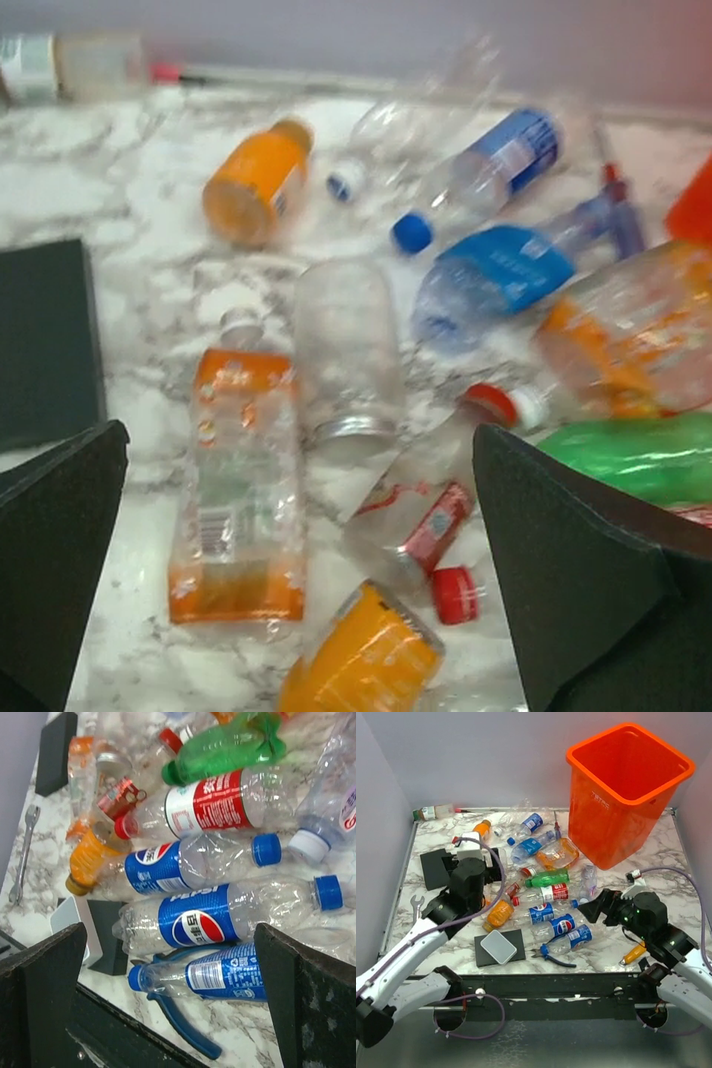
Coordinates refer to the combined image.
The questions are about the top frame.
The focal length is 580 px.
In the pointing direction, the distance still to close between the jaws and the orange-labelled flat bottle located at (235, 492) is 89 millimetres.
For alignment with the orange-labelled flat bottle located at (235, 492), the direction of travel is left.
